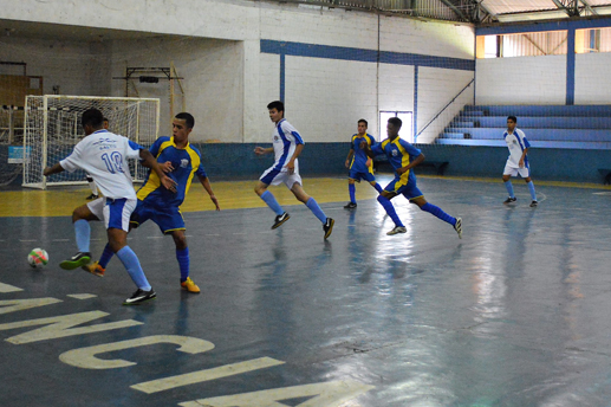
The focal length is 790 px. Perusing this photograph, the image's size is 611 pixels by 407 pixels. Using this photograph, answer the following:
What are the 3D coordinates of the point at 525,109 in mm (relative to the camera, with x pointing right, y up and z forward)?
(9860, 4223, 35707)

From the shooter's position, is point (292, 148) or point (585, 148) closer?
point (292, 148)

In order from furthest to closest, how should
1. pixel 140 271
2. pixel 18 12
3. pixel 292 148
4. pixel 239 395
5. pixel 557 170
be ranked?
pixel 557 170, pixel 18 12, pixel 292 148, pixel 140 271, pixel 239 395

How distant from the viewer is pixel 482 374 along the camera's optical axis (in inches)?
230

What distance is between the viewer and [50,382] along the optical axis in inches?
214

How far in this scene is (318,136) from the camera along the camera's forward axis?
32.1 metres

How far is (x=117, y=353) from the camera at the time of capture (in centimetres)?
619

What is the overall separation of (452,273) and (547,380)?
4.33 m

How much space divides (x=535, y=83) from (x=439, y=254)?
1054 inches

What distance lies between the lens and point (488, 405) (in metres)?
5.16

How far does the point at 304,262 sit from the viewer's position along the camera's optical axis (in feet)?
35.3

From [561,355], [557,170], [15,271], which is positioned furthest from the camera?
[557,170]

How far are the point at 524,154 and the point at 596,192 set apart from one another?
5589 millimetres

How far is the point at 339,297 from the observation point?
8495mm

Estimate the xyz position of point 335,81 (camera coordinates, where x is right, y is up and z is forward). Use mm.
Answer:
(1213, 5027, 32413)

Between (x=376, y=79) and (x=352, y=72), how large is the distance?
1.48 metres

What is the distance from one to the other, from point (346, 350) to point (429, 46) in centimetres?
3141

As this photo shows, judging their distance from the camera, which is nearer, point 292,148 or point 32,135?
point 292,148

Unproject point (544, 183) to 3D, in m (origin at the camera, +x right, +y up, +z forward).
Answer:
(8.43, 0.70, 28.23)

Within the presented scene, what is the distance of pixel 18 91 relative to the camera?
28933mm

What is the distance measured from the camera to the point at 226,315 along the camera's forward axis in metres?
7.56

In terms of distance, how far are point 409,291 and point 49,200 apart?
1246 cm

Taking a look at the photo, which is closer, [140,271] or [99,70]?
[140,271]
